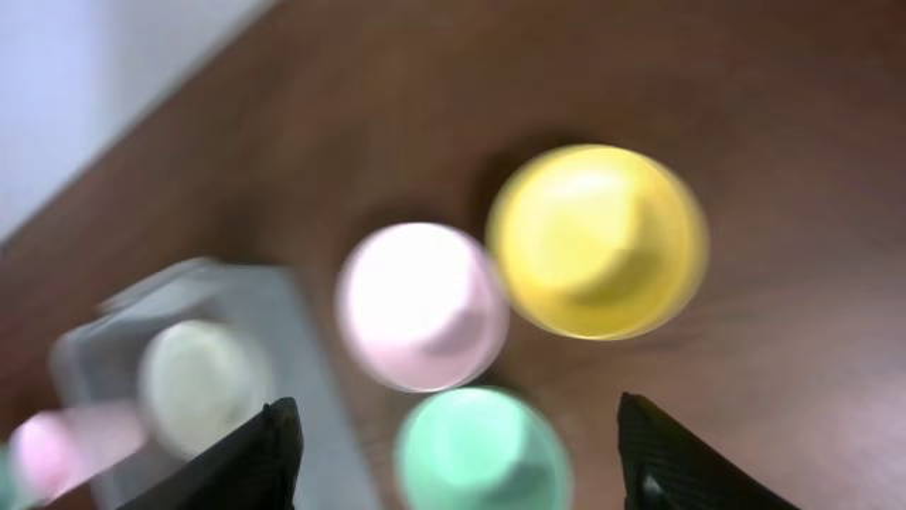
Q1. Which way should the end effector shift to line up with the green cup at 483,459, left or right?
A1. Right.

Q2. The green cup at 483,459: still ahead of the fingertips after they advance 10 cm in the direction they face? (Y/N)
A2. Y.

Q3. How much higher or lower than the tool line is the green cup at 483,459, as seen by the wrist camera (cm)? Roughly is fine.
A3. Down: 23 cm.

